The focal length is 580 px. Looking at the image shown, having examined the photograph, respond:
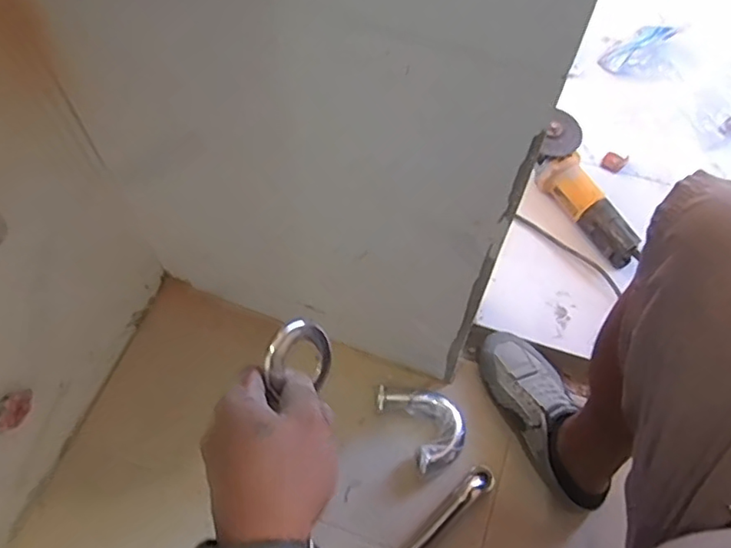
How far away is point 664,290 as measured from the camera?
1.442 feet

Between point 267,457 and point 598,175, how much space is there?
0.906m

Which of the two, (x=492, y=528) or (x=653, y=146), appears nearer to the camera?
(x=492, y=528)

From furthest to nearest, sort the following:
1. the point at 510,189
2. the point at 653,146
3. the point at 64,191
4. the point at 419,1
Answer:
the point at 653,146 → the point at 64,191 → the point at 510,189 → the point at 419,1

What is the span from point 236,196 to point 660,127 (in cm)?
83.9

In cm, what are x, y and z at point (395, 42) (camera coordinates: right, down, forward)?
(2.2, -15.9, 41.8)

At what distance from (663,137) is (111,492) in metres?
1.099

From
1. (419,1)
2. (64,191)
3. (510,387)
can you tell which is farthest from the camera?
(510,387)

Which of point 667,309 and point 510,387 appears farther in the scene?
point 510,387

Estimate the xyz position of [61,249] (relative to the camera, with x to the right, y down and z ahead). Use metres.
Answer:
(-0.367, -0.027, 0.727)

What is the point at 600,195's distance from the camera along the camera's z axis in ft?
3.030

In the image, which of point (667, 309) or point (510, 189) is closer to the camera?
point (667, 309)

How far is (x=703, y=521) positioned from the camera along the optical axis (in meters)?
0.405

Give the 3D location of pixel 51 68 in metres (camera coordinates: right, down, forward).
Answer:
(-0.313, -0.203, 0.619)

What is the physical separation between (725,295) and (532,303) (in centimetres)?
49.1

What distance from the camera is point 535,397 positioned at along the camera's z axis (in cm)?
77.4

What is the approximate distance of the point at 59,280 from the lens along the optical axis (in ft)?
2.407

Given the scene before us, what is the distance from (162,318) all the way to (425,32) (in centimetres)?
64.4

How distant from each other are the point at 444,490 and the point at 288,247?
39.5cm

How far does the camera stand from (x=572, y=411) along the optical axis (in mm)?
734

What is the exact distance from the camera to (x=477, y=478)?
753mm

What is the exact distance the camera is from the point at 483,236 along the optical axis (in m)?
0.550

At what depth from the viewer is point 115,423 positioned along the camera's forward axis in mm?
804
